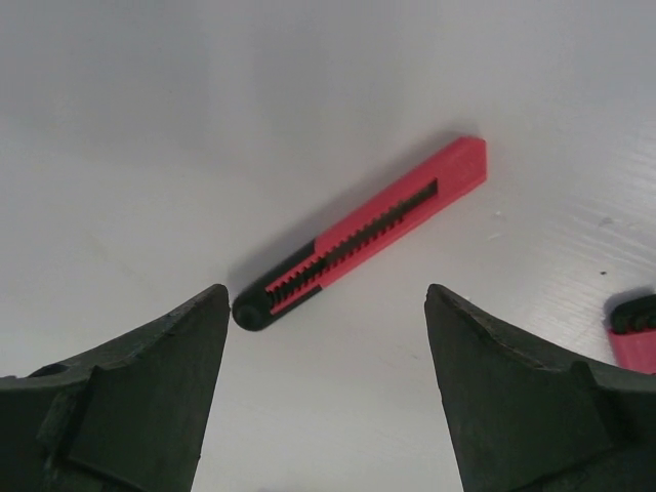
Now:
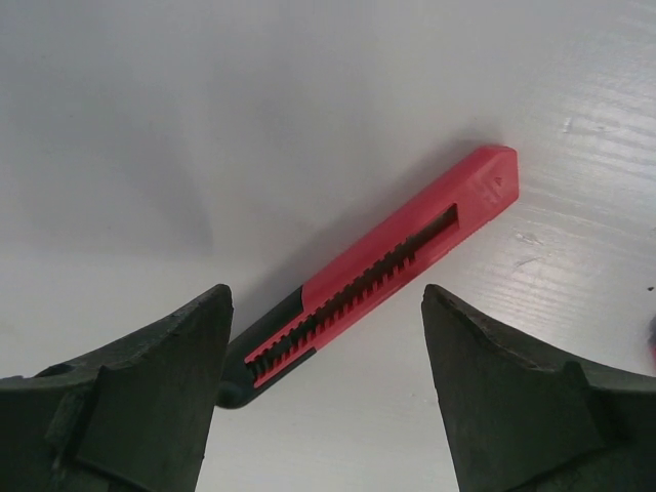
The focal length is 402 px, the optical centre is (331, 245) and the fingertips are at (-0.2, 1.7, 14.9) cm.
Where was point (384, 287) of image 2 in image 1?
[378, 241]
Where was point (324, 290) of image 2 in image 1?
[331, 238]
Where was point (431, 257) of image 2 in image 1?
[415, 221]
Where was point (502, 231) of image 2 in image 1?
[476, 207]
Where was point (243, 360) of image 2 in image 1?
[264, 289]
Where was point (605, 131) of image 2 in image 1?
[562, 132]
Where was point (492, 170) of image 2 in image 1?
[467, 155]
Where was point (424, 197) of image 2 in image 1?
[415, 172]
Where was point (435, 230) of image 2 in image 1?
[420, 198]
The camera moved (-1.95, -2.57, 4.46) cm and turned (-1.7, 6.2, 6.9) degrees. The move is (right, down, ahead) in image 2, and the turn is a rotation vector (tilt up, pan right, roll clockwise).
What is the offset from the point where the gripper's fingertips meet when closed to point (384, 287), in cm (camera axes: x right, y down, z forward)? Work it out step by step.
Same point in image 1: (378, 241)
Lens distortion: small
Corrected for the turn = (378, 241) rotated by (1.7, -6.2, -6.9) degrees = (333, 226)
Parallax in y = 226 - 287 = -61 px
Pixels from centre = 226 - 245 = -19 px
Depth = (focal length × move down - pixels from centre × move ahead) / parallax = (402 × (-2.57) - (-19) × 4.46) / (-61) = (-1033.14 - (-84.74)) / (-61) = -948.4 / (-61) = 15.5 cm
Right of the camera = (x - centre x) × depth / focal length = (384 - 331) × 15.5 / 402 = 2.0 cm
Down from the camera = (y - centre y) × depth / focal length = (287 - 245) × 15.5 / 402 = 1.6 cm
Offset = (right, down, depth) - fingertips = (2.0, 1.6, 15.5) - (-0.2, 1.7, 14.9) = (2.2, -0.1, 0.6) cm
Between the fingers? maybe
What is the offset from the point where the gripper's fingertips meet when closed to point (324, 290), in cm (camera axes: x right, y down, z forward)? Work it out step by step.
Same point in image 1: (331, 238)
Lens distortion: small
Corrected for the turn = (331, 238) rotated by (1.7, -6.2, -6.9) degrees = (286, 229)
Parallax in y = 229 - 290 = -61 px
Pixels from centre = 229 - 245 = -16 px
Depth = (focal length × move down - pixels from centre × move ahead) / parallax = (402 × (-2.57) - (-16) × 4.46) / (-61) = (-1033.14 - (-71.36)) / (-61) = -961.78 / (-61) = 15.8 cm
Right of the camera = (x - centre x) × depth / focal length = (324 - 331) × 15.8 / 402 = -0.3 cm
Down from the camera = (y - centre y) × depth / focal length = (290 - 245) × 15.8 / 402 = 1.8 cm
Offset = (right, down, depth) - fingertips = (-0.3, 1.8, 15.8) - (-0.2, 1.7, 14.9) = (-0.1, 0.1, 0.9) cm
Between the fingers? yes
